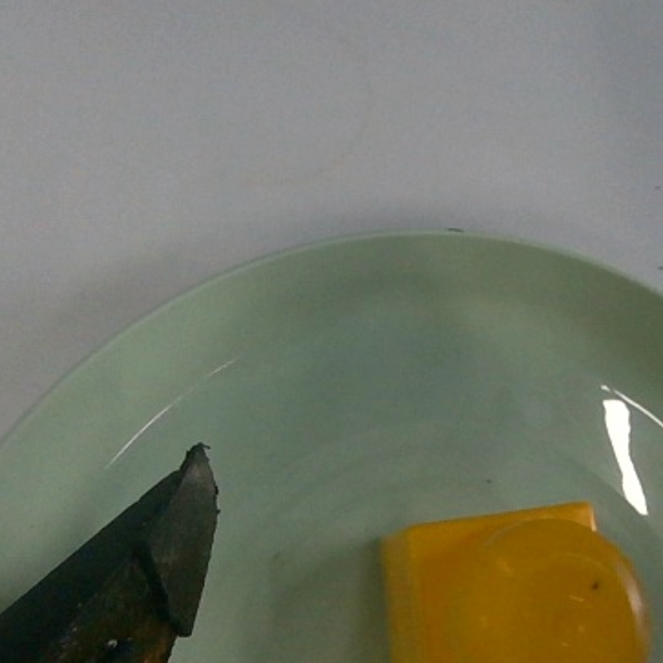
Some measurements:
1. tool tip to the yellow block near (523,627), distance please
About 17 mm.
